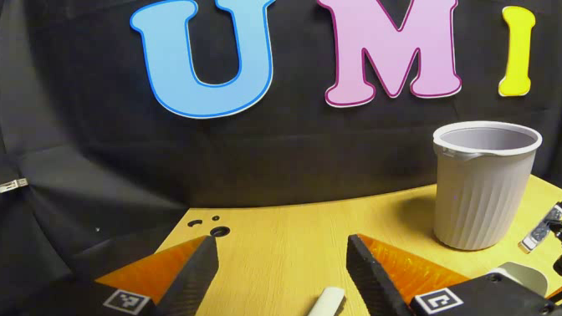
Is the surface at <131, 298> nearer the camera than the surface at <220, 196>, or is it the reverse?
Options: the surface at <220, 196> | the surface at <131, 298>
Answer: the surface at <131, 298>
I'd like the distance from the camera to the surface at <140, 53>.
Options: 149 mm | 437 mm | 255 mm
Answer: 437 mm
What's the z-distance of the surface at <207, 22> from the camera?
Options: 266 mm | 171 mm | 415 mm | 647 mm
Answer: 415 mm
